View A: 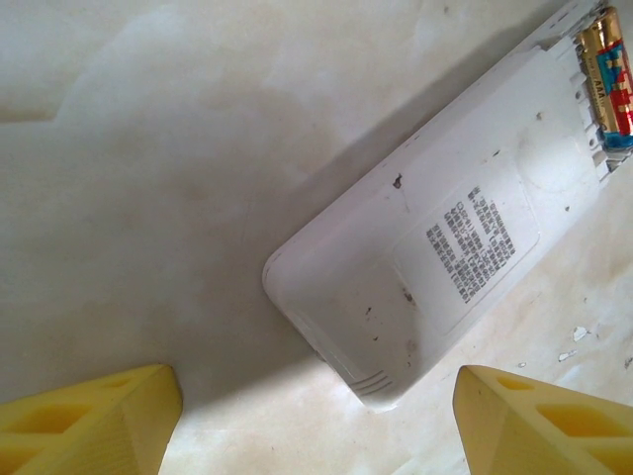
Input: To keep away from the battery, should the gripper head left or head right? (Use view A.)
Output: left
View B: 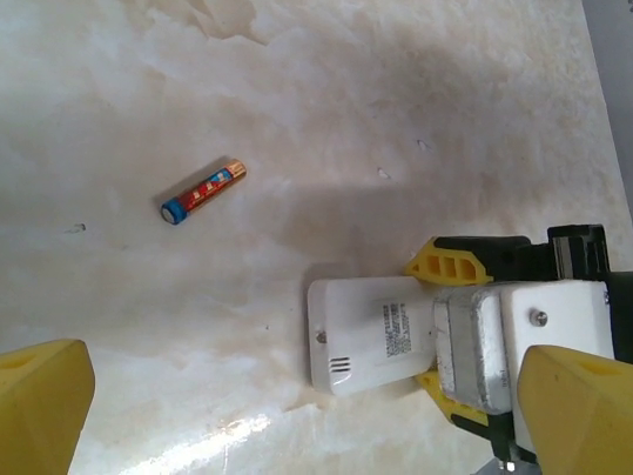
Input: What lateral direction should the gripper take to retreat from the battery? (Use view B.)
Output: right
